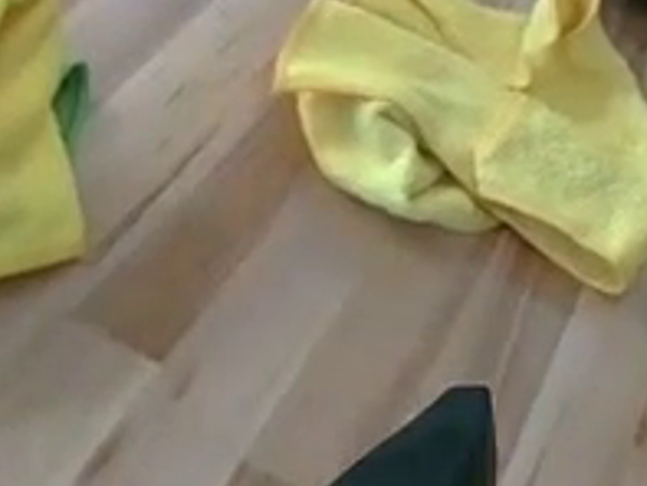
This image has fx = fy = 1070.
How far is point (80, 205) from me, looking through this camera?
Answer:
Roughly 45.1 cm from the viewpoint.
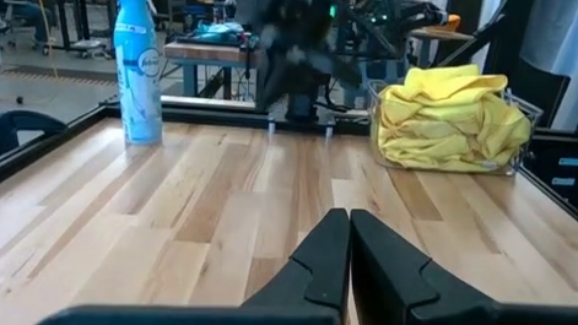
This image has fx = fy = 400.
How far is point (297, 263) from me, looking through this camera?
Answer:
Roughly 7.4 cm from the viewpoint.
